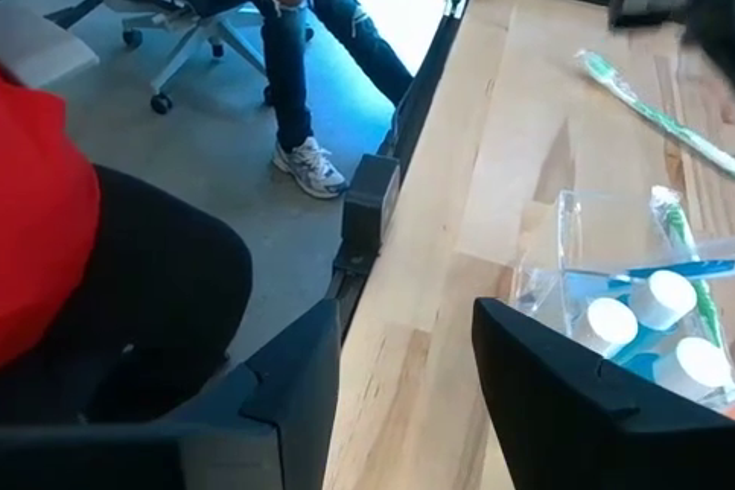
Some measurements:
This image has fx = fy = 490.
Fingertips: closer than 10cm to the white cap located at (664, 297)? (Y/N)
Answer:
N
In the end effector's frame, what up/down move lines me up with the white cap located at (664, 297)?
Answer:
down 5.5cm
